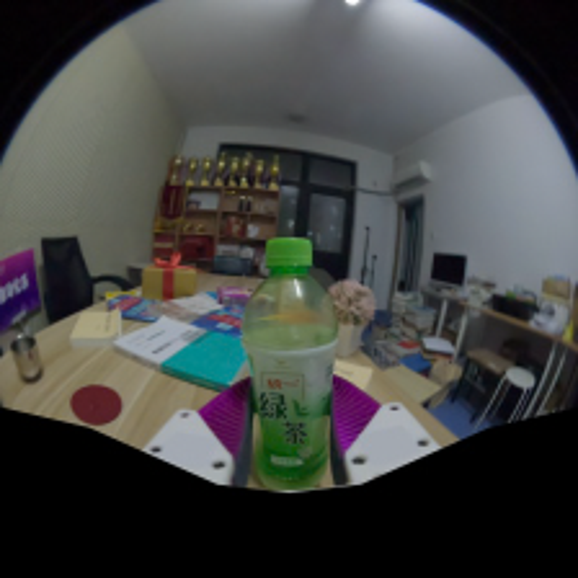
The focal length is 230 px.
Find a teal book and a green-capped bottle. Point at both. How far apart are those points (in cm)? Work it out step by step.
Teal book: at (207, 357), depth ~ 34.9 cm
Green-capped bottle: at (290, 367), depth ~ 9.9 cm
Offset in the image plane ~ 16.1 cm
Depth offset = 34.9 - 9.9 = 25.0 cm
Straight-line distance = sqrt(offset in the image plane**2 + depth offset**2) = sqrt(16.1**2 + 25.0**2) = 29.7 cm
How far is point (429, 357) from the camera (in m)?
1.526
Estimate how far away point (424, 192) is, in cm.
261.4
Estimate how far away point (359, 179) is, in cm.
339.3
